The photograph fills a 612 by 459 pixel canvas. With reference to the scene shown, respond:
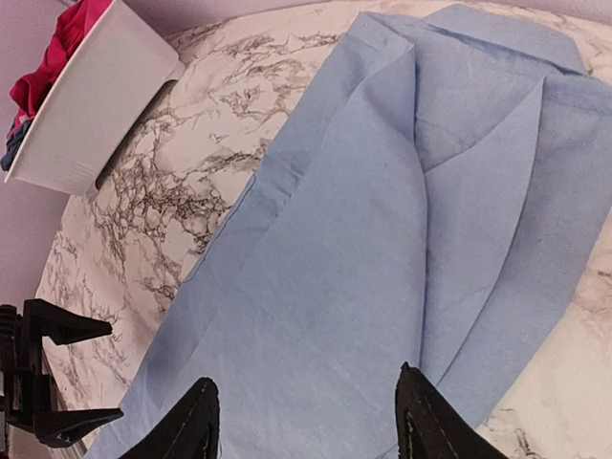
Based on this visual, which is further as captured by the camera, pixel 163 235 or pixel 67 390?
pixel 67 390

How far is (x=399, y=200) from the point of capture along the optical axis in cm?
21.8

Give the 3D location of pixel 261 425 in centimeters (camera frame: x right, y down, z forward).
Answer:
(-2.7, 14.4, 21.0)

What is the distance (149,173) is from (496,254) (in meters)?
0.418

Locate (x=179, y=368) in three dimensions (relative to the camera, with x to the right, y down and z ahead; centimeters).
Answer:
(-11.0, 13.0, 27.2)

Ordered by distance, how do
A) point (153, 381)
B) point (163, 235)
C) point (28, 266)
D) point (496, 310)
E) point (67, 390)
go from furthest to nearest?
point (28, 266), point (67, 390), point (163, 235), point (153, 381), point (496, 310)

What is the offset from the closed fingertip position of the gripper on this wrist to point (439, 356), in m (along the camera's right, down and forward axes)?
(0.087, 0.028, 0.088)

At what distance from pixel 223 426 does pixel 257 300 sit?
0.365 ft

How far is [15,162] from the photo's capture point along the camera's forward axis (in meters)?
0.356

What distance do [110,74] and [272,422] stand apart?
1.544 feet

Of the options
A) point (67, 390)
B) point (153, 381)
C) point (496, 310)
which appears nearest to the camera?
point (496, 310)

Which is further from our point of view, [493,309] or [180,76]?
[180,76]

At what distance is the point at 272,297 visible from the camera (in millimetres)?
241

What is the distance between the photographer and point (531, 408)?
14.2 centimetres

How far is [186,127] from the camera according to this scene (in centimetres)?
40.7

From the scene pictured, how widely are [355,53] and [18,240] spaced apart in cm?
78.4

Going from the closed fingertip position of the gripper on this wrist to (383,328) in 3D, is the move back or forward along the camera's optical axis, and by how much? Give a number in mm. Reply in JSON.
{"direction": "forward", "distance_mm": 106}

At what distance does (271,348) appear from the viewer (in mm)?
225

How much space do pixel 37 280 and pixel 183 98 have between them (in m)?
0.599

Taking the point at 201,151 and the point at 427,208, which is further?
the point at 201,151

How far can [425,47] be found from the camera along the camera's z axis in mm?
255

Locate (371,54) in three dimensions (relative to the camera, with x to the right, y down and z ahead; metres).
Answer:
(0.069, -0.163, 0.277)

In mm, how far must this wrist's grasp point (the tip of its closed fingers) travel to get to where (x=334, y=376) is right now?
124

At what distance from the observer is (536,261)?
0.168 m

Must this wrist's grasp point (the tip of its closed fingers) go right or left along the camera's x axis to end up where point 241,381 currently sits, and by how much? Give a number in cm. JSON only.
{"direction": "left", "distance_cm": 4.4}

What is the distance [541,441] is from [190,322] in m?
0.286

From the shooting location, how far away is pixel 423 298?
19.2 cm
